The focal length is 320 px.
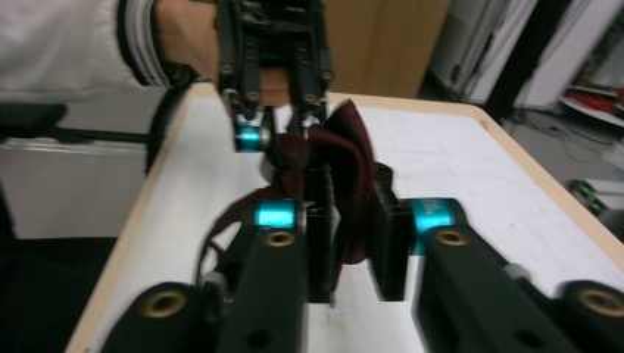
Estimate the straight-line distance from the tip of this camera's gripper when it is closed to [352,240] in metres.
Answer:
0.020

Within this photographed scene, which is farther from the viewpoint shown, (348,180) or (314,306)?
(314,306)

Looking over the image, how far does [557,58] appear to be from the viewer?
6.785 feet

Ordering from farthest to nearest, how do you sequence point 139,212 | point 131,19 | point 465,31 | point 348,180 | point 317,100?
1. point 465,31
2. point 139,212
3. point 131,19
4. point 317,100
5. point 348,180

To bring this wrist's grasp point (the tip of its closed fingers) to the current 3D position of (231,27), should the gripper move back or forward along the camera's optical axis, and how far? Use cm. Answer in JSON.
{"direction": "forward", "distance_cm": 7.9}

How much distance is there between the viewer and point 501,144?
57.0 centimetres

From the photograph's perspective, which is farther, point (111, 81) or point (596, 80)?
point (596, 80)

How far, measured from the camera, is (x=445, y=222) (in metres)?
0.078

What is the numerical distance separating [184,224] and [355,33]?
180.5cm

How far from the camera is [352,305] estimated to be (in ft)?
0.894

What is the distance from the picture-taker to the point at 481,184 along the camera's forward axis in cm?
43.7

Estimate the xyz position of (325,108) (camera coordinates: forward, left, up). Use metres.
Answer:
(0.198, -0.009, 0.042)

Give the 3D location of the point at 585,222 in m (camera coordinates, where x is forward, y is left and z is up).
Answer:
(0.426, -0.367, -0.063)

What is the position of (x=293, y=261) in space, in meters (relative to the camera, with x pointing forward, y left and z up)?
(0.061, 0.003, -0.016)

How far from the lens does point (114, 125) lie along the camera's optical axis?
1.555 metres

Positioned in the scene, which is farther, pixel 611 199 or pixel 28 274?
pixel 611 199

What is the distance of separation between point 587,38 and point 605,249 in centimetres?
233.1

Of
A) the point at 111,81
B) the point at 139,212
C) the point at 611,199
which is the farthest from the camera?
the point at 611,199

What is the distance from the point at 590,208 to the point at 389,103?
4.430ft

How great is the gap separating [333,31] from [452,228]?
195.4 centimetres

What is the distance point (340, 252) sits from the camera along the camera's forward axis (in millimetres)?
94

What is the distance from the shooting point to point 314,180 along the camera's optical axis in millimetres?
103

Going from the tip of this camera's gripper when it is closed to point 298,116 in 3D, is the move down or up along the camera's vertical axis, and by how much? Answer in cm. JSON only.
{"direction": "up", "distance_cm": 4.1}

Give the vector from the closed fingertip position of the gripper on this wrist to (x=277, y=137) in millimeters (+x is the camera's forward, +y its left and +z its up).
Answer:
(58, 27, 27)

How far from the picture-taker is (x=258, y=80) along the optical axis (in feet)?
0.595

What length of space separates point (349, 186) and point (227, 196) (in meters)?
0.275

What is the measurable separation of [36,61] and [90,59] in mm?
46
